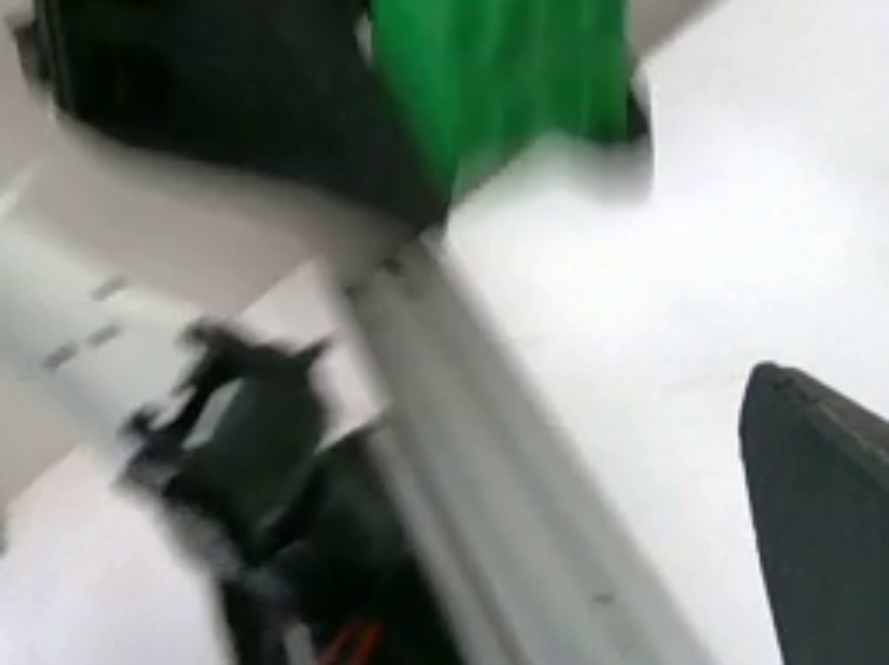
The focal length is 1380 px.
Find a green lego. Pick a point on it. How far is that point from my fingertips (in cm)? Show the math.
Where the fingertips would meet: pixel (343, 398), depth: about 14.9 cm
Green lego: pixel (495, 1), depth: about 19.6 cm
Ahead = object depth - fingertip depth = 19.6 - 14.9 = 4.7 cm
Right of the fingertips: about 2.0 cm
Down from the fingertips: about -5.0 cm
Distance = sqrt(ahead^2 + right^2 + down^2) = sqrt(4.7^2 + 2.0^2 + (-5.0)^2) = 7.1 cm
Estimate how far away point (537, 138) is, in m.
0.206
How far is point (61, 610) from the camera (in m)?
0.796
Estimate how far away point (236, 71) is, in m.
0.220
